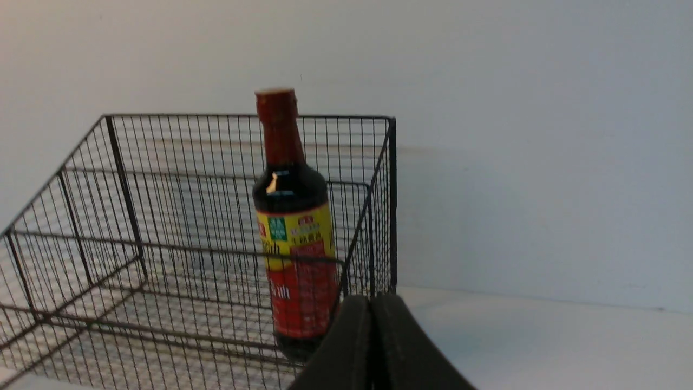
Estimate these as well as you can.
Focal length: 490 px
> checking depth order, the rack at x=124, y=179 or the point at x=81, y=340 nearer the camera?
The point at x=81, y=340.
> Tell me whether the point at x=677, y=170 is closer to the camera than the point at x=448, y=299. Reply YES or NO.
YES.
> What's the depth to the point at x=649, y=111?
0.488 m.
